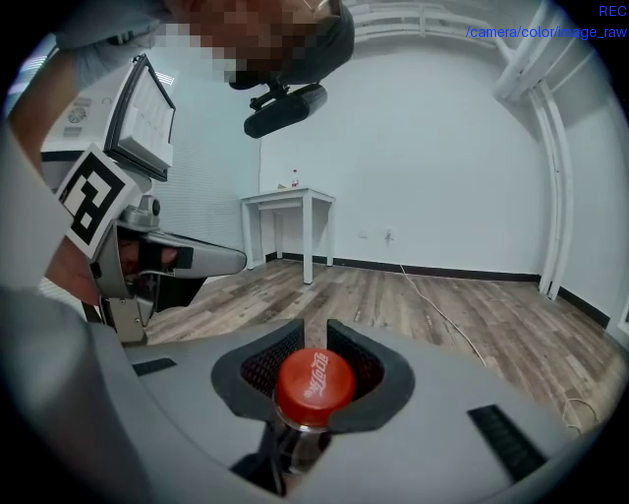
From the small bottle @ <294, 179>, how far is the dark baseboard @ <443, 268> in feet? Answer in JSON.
{"result_ft": 5.5}

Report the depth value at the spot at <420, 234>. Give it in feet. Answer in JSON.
{"result_ft": 4.0}

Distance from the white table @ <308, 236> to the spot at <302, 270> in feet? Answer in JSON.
{"result_ft": 1.7}

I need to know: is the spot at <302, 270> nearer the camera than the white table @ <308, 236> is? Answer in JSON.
{"result": false}

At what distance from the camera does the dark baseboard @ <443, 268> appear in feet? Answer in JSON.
{"result_ft": 3.8}

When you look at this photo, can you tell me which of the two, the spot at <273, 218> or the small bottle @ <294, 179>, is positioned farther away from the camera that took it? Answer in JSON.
{"result": "spot at <273, 218>"}

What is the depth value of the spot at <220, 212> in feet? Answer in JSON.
{"result_ft": 4.0}

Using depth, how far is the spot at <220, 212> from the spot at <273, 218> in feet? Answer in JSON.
{"result_ft": 2.3}

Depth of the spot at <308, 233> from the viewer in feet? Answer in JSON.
{"result_ft": 3.6}

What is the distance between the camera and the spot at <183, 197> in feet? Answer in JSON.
{"result_ft": 2.9}

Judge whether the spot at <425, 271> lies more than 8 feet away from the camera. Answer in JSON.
{"result": false}

